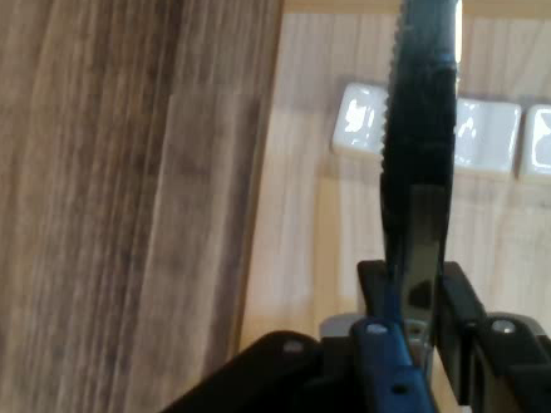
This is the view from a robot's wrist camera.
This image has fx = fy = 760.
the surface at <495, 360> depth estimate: 5.0 in.
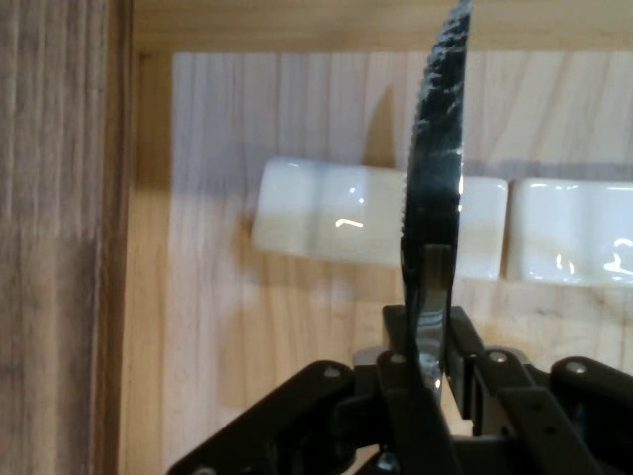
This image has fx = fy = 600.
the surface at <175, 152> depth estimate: 11.1 in.
